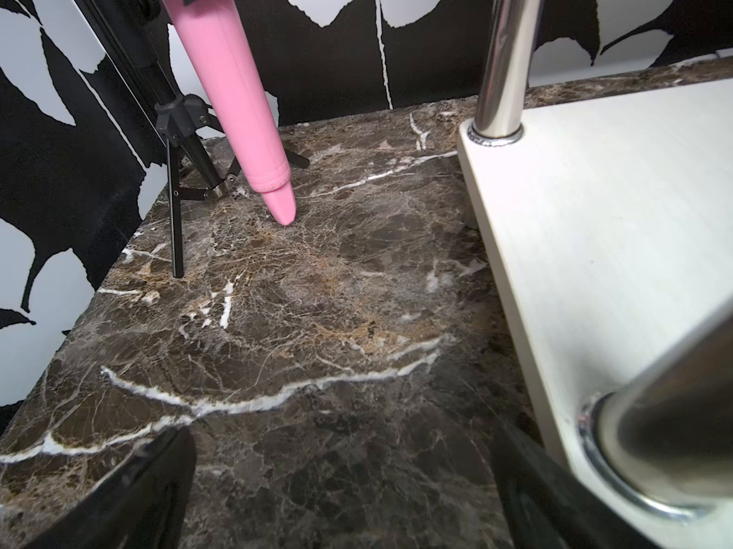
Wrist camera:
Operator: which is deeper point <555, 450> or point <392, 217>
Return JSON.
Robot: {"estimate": "point <392, 217>"}
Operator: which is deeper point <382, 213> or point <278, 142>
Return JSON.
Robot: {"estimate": "point <382, 213>"}
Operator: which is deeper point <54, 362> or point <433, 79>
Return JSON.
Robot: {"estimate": "point <433, 79>"}
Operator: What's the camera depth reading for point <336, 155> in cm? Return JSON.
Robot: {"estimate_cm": 32.1}
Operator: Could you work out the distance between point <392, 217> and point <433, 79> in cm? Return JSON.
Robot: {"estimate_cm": 21.2}
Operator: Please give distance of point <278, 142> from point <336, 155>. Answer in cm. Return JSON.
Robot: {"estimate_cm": 12.8}
